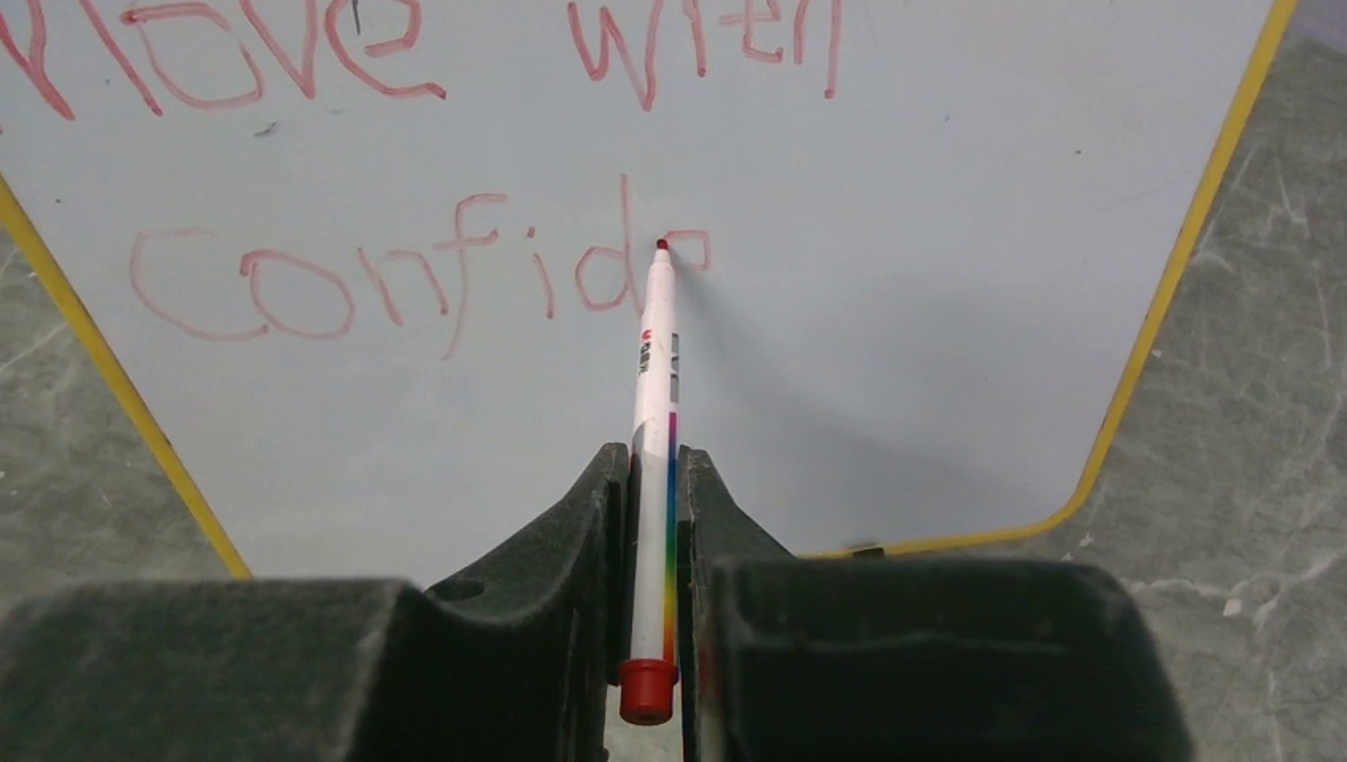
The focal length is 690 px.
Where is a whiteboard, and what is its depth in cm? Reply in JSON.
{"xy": [353, 213], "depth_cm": 19.0}
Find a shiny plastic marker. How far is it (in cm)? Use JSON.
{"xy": [647, 673], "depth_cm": 10.2}
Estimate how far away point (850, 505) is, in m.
0.275
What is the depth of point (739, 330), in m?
0.222
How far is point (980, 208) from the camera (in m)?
0.204
